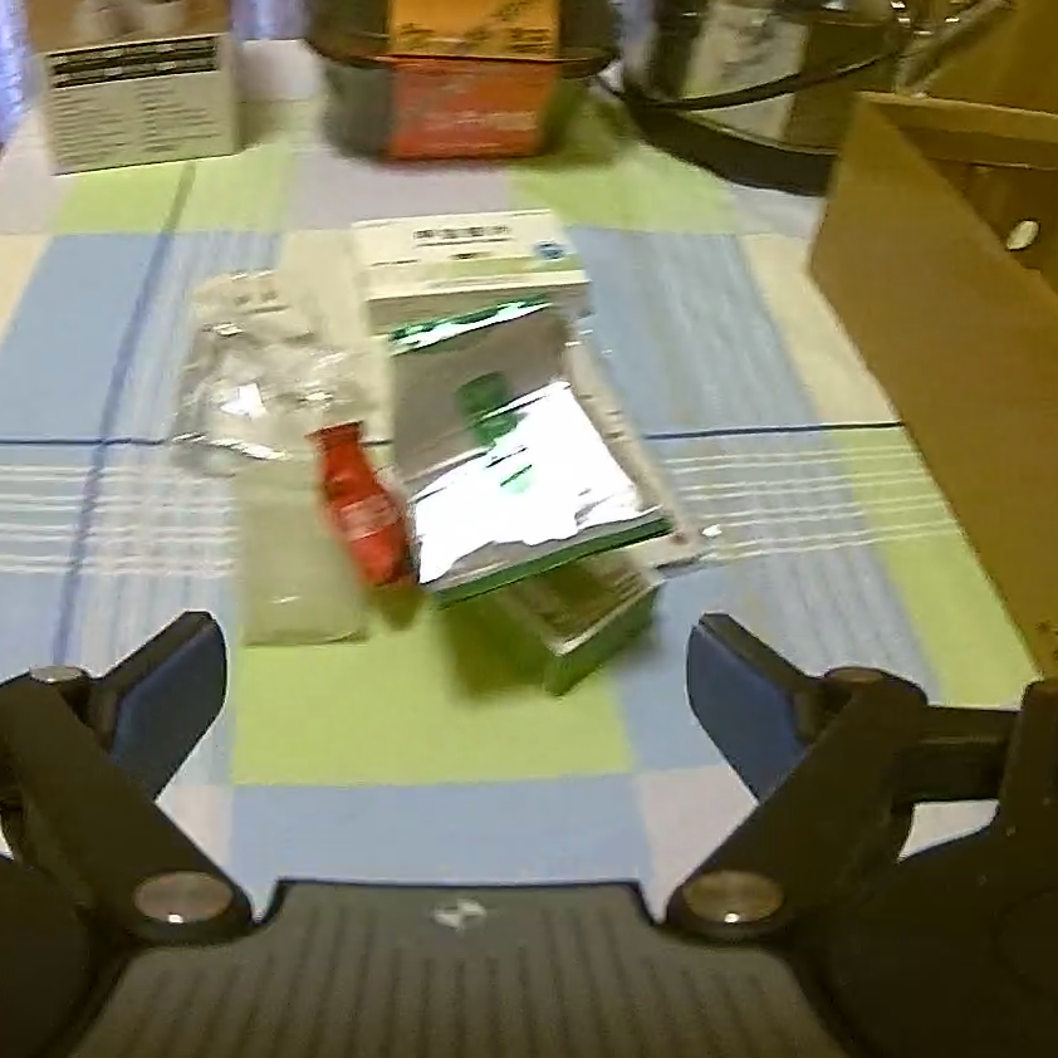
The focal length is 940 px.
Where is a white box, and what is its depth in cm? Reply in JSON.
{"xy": [466, 254], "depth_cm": 50.8}
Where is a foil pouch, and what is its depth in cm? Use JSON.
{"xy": [517, 442], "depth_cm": 32.3}
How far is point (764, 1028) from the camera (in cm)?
4.7
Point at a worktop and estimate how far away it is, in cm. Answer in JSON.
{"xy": [52, 354], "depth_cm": 46.2}
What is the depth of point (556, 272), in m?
0.50
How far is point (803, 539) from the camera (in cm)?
41.2
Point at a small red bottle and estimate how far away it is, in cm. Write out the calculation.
Position in the image: (359, 499)
Opposite edges: (321, 430), (406, 587)
Size in the image = √((406 - 321)² + (587 - 430)²) = 179 px
Actual size ≈ 6.8 cm
Distance = focal length · actual size / size in the image = 940 · 6.8 / 179 = 35.7 cm
